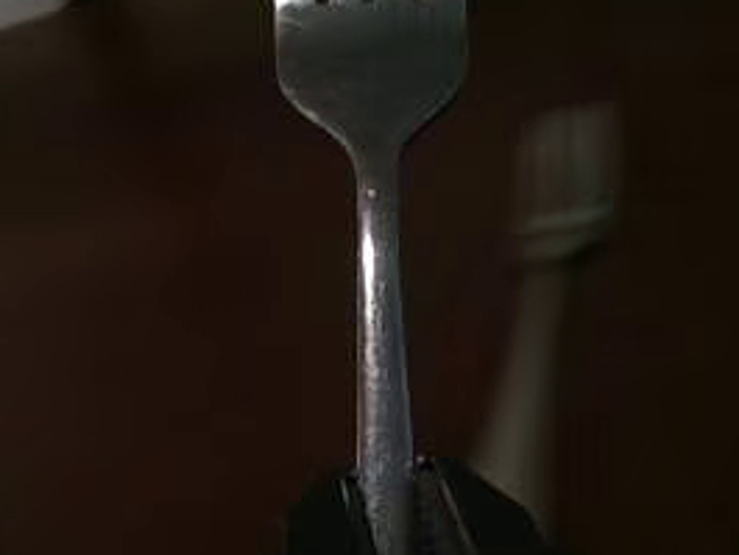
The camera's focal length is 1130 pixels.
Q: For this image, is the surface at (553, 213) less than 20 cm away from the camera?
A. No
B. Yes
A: A
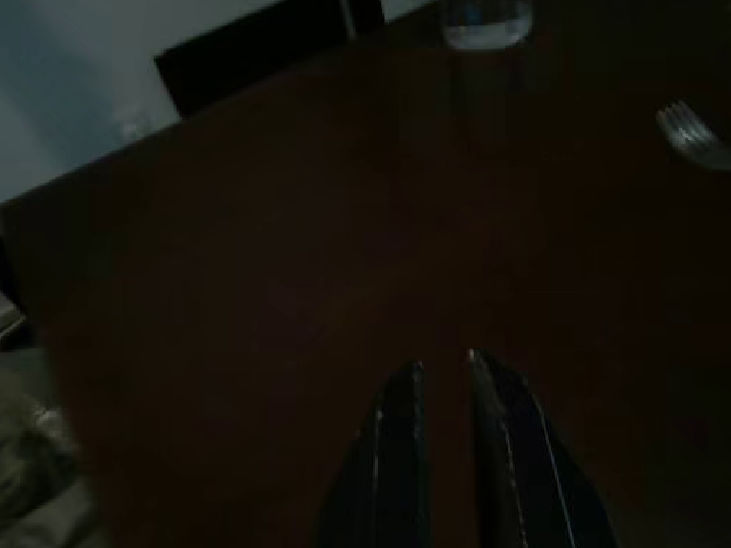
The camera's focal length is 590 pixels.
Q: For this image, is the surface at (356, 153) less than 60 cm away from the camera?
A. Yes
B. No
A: A
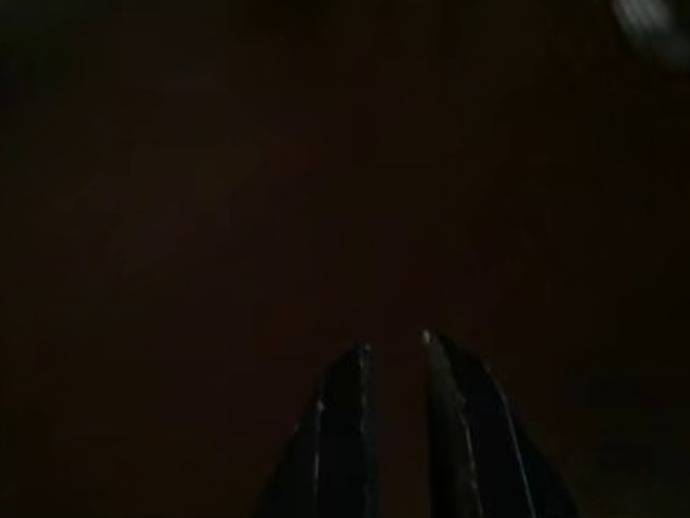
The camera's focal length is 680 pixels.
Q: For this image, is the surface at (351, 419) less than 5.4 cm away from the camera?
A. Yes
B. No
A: B
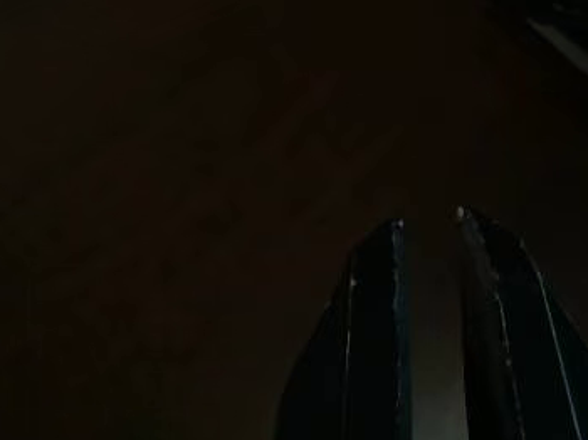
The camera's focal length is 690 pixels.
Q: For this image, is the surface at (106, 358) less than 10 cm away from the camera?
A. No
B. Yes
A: A
